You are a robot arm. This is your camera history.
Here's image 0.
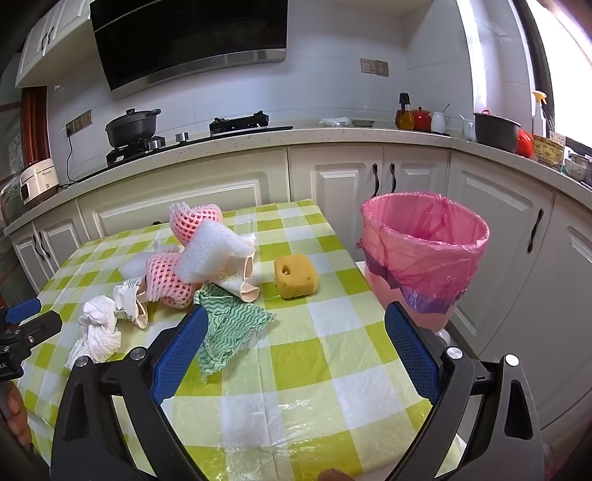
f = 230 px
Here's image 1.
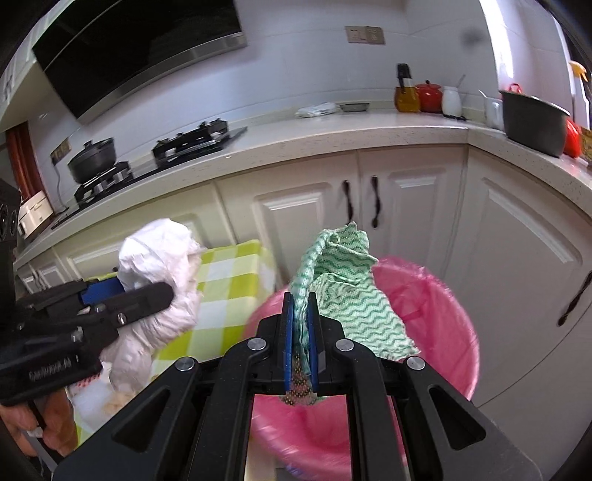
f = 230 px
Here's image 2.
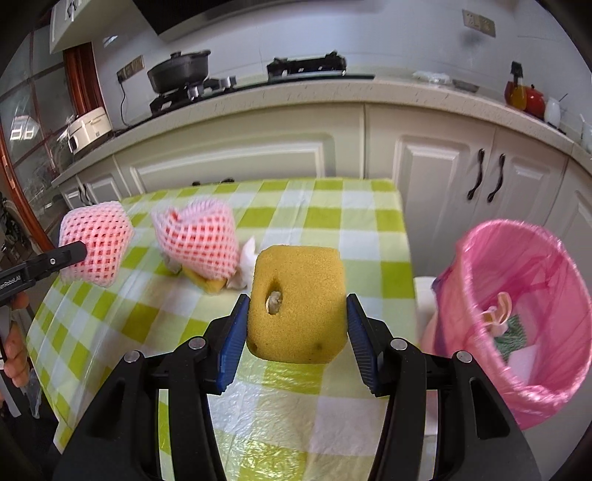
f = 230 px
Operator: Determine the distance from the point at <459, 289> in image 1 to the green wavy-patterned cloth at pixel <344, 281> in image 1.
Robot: 637 mm
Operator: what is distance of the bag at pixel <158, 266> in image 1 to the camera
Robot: 113 mm
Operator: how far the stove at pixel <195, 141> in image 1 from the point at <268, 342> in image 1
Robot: 647 mm
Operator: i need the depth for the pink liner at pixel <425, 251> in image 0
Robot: 261 mm
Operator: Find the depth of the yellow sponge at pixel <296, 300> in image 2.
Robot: 114 mm
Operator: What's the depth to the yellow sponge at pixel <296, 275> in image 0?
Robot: 299 mm
